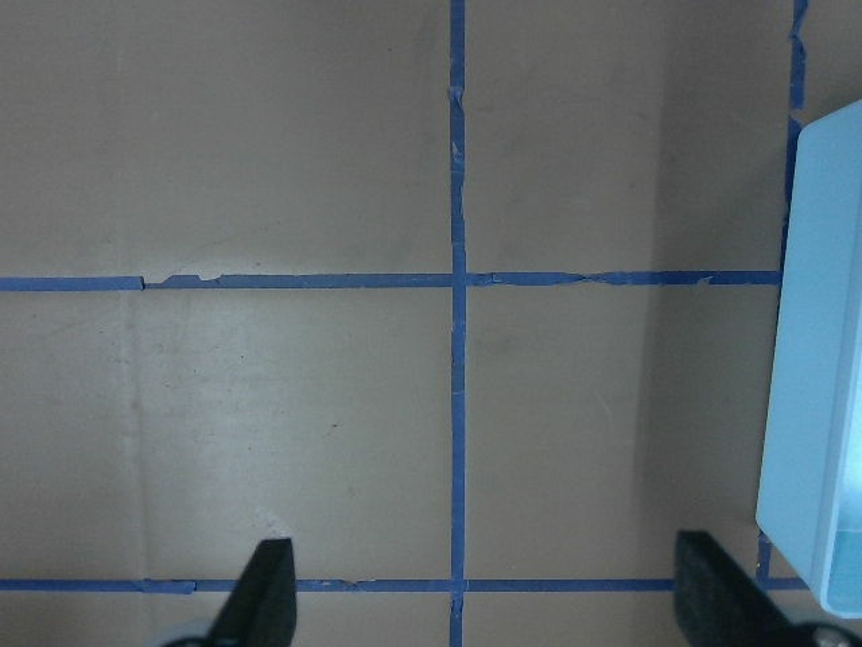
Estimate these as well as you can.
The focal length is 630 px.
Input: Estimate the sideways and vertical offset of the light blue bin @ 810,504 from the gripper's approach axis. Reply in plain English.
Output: To line the gripper up with the light blue bin @ 810,504 in its own frame, it should move 22.7 centimetres right and 8.4 centimetres down.
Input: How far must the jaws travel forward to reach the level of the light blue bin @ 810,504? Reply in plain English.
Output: The forward distance from the fingertips along the gripper's pointing direction to the light blue bin @ 810,504 is 23.0 centimetres.
